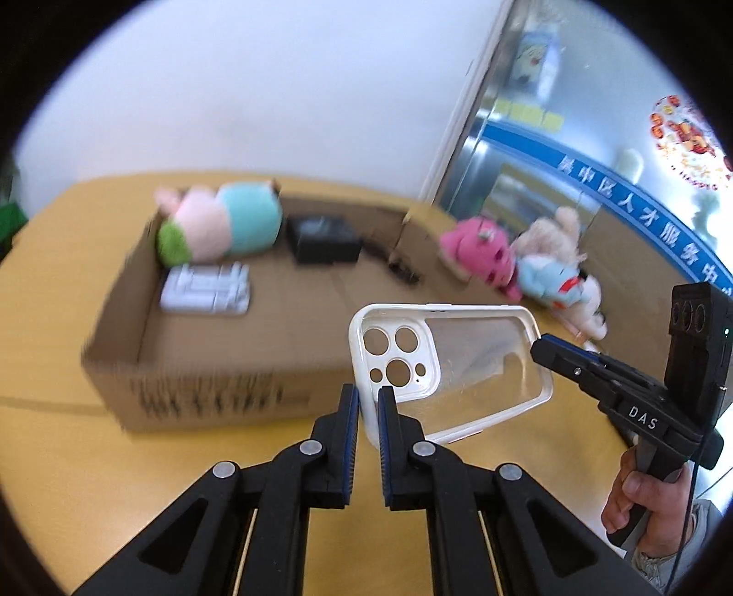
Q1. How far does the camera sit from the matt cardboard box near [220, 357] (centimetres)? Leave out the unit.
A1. 24.5

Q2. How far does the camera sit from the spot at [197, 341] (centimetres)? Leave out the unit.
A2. 24.8

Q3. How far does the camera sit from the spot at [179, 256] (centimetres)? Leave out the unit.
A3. 28.4

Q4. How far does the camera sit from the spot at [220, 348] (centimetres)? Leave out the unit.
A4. 25.3

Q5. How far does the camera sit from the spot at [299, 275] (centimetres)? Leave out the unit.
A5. 38.8

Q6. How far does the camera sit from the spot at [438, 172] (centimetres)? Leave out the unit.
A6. 99.3

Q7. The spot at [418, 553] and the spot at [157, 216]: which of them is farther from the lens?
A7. spot at [157, 216]

